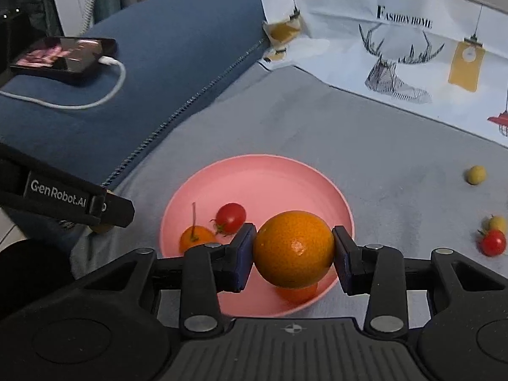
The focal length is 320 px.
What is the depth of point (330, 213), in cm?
34.5
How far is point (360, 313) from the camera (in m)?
0.273
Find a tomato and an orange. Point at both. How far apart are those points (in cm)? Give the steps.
Tomato: at (230, 217), depth ≈ 32.1 cm
Orange: at (293, 247), depth ≈ 11.8 cm
Offset in the image plane ≈ 7.2 cm
Depth offset = 32.1 − 11.8 = 20.3 cm
Distance = √(offset in the image plane² + depth offset²) = √(7.2² + 20.3²) = 21.5 cm
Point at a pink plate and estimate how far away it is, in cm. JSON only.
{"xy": [270, 184], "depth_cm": 37.6}
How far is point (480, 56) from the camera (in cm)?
53.7
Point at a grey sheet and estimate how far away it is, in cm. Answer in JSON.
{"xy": [397, 165], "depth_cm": 42.0}
